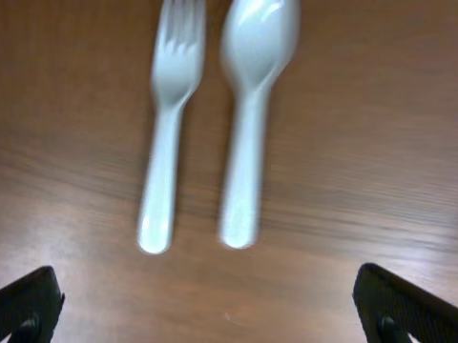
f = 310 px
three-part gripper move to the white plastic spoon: 1.1 inches right, then 2.8 inches up, then 4.3 inches forward
